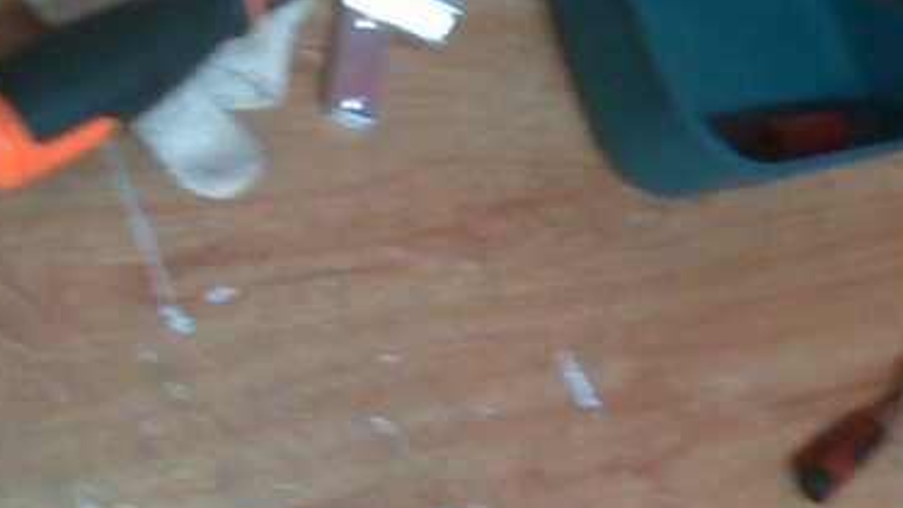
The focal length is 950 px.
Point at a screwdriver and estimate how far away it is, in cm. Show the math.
Pixel: (18, 122)
Edge pixels: (125, 0), (174, 86)
Apparent span = √((174 − 125)² + (86 − 0)²) = 99 px
Physical span ≈ 3.1 cm
Depth = focal length × physical span ÷ apparent span = 950 × 3.1 ÷ 99 = 29.7 cm
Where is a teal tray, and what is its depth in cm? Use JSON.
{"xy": [737, 52], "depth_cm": 52.2}
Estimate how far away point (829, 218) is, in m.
0.530
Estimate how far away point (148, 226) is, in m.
0.329
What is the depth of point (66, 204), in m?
0.316
